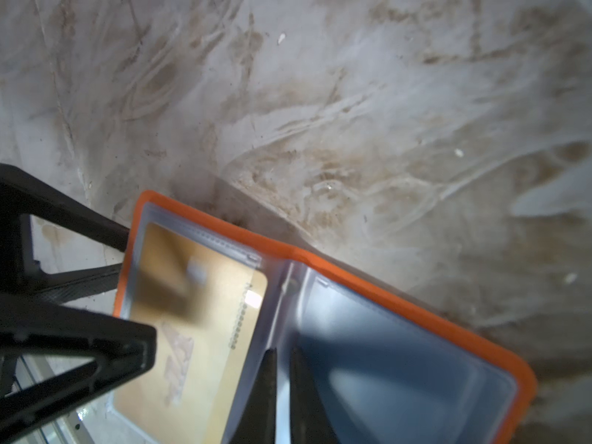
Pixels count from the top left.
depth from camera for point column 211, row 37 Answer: About 4 inches
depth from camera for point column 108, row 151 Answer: About 6 inches
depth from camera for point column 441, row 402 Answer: About 3 inches
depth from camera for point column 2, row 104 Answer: About 9 inches
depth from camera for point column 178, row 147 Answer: About 5 inches
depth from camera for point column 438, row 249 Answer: About 3 inches
